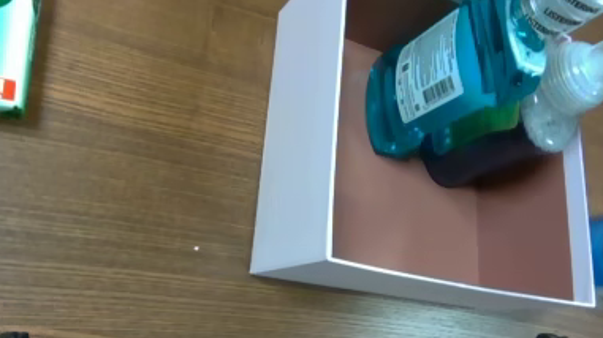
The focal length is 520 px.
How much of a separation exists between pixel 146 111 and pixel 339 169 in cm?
13.6

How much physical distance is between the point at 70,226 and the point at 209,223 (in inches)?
3.07

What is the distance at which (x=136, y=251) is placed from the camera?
28.2 centimetres

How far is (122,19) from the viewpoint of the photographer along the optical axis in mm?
314

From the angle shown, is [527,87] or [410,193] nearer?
[527,87]

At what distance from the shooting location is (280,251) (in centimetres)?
27.9

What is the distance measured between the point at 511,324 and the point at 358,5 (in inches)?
10.55

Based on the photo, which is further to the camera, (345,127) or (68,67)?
(345,127)

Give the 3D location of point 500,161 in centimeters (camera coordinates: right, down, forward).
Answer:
(13.4, -0.5, 35.0)

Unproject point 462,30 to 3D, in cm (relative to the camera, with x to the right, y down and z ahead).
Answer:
(9.2, -7.9, 29.7)

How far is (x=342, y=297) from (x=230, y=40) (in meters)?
0.188

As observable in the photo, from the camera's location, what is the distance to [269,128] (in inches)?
13.21

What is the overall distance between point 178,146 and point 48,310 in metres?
0.116

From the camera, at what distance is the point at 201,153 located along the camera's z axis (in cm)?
31.6

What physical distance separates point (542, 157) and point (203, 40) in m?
0.247

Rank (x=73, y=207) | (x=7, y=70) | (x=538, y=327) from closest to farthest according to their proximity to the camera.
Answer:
(x=7, y=70) → (x=73, y=207) → (x=538, y=327)

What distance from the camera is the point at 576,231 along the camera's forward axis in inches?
13.01

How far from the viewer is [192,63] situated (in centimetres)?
32.9

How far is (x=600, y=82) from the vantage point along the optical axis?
0.997ft

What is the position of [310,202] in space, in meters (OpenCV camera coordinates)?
(0.004, 0.017, 0.257)

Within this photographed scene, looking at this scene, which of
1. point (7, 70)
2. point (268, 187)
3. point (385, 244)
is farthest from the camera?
point (385, 244)

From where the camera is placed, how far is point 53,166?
27.3cm

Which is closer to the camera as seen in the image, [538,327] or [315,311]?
[315,311]
